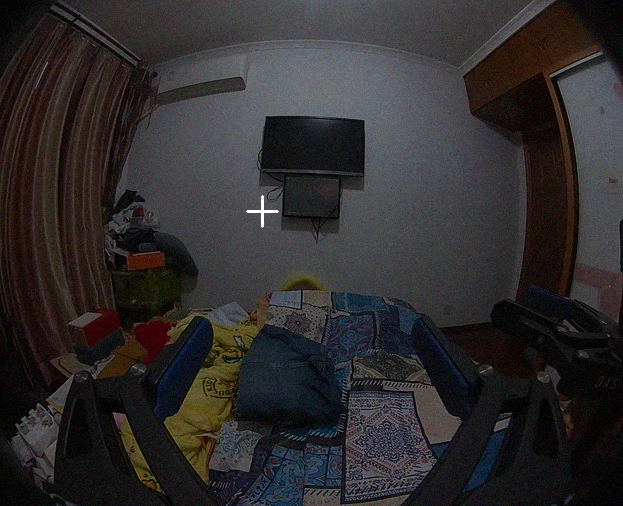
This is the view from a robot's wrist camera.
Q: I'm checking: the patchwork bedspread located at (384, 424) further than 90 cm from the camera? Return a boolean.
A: false
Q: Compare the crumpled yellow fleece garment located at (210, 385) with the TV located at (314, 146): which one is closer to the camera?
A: the crumpled yellow fleece garment
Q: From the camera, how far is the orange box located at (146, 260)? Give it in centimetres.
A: ~127 cm
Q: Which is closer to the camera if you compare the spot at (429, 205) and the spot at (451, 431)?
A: the spot at (451, 431)
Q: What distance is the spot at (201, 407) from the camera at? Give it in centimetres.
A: ~42 cm
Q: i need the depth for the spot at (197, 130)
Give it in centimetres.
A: ~161 cm
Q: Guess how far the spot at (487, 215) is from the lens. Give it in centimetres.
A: ~170 cm
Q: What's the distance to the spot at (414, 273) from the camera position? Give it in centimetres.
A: ~177 cm
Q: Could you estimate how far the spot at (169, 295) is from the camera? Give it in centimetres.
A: ~154 cm
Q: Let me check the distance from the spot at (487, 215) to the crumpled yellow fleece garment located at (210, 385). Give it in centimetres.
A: ~229 cm
